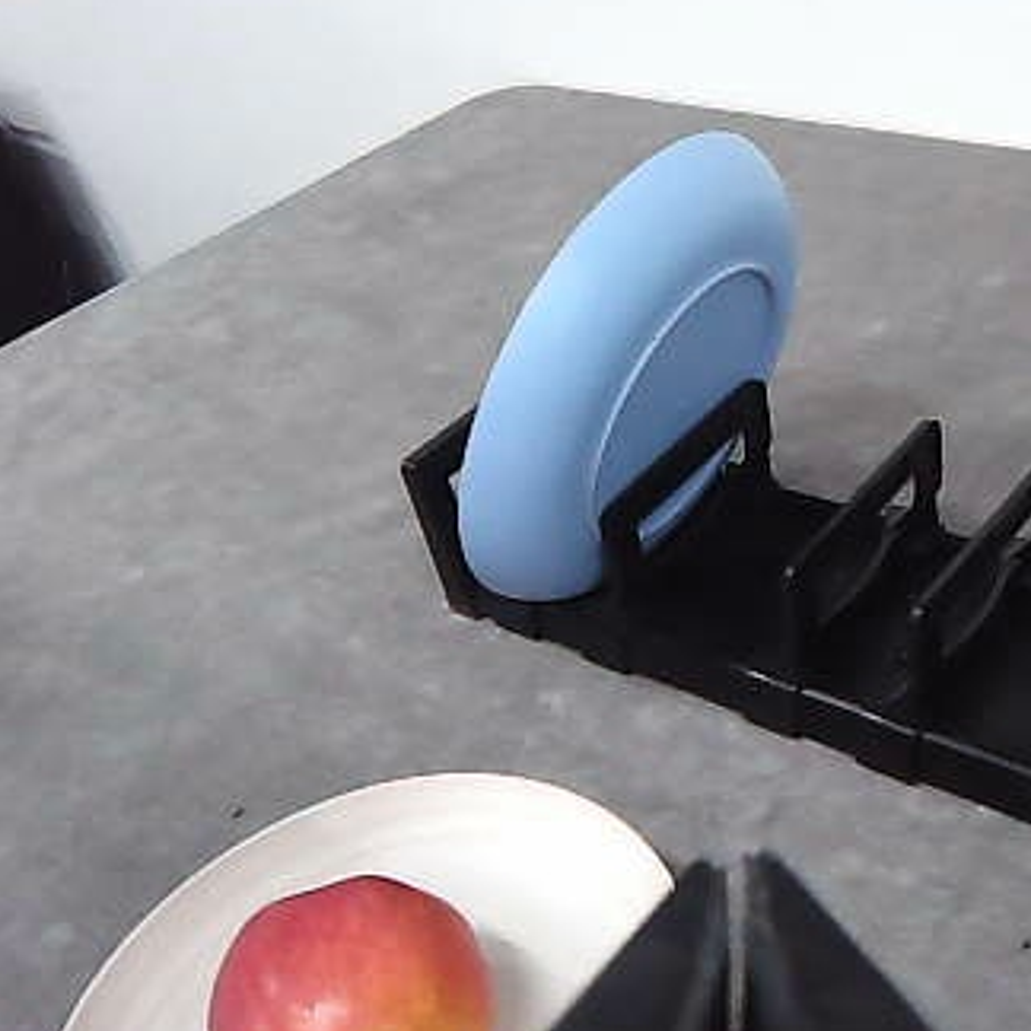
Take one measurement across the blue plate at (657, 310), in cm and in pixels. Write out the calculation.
Physical size ≈ 18.0 cm
Opposite edges: (466, 552), (774, 175)
Size in pixels = √((774 − 466)² + (552 − 175)²) = 487 px
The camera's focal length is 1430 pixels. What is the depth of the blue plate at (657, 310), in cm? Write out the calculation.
Distance = focal length × physical size ÷ size in pixels = 1430 × 18.0 ÷ 487 = 52.9 cm
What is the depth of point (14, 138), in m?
1.726
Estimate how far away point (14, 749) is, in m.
0.600
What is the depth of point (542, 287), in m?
0.464
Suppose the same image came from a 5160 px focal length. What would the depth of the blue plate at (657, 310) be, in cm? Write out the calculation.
Distance = focal length × physical size ÷ size in pixels = 5160 × 18.0 ÷ 487 = 190.7 cm
